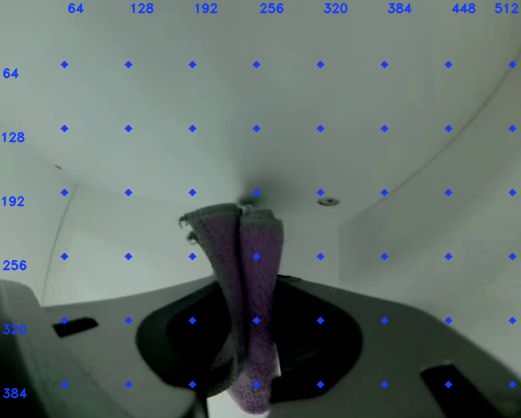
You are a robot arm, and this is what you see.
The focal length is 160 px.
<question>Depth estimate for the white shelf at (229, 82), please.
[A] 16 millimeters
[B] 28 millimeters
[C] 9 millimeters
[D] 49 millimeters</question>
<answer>D</answer>
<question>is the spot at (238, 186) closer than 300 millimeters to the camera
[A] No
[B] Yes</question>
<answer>B</answer>
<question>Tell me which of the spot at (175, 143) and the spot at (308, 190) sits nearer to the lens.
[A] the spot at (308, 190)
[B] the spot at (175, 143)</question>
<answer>B</answer>
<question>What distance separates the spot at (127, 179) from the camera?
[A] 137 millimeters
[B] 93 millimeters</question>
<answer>A</answer>
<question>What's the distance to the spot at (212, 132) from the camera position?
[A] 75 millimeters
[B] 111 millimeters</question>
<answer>A</answer>
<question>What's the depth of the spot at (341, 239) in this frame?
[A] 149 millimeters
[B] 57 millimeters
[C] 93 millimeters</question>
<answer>A</answer>
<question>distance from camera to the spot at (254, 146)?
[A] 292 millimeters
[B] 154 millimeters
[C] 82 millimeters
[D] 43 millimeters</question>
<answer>C</answer>
